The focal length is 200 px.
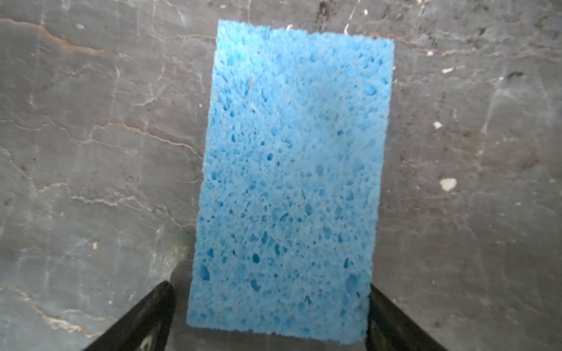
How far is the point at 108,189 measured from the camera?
0.296 feet

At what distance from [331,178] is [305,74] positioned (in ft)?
0.13

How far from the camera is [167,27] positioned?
9.3cm

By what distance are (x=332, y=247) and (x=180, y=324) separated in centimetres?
7.9

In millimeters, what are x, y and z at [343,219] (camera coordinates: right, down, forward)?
(24, 16, 80)

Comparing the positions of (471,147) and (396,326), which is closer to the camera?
(396,326)

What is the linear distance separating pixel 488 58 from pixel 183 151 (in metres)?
0.15

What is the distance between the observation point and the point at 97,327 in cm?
8.9

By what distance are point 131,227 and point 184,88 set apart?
0.07m

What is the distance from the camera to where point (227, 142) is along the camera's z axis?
0.257 ft

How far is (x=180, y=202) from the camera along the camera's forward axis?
93 mm

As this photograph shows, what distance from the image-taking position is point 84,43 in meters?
0.09

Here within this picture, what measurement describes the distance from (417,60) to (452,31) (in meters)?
0.02

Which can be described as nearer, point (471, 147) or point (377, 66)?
point (377, 66)

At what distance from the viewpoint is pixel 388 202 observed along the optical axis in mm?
100

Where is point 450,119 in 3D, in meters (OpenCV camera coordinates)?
(0.082, -0.026, 0.103)

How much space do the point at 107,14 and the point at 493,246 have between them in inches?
8.40

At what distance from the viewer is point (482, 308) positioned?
10.4cm

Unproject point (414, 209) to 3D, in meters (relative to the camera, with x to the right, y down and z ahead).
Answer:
(0.064, 0.016, 0.102)

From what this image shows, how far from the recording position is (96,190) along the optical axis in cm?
9.0
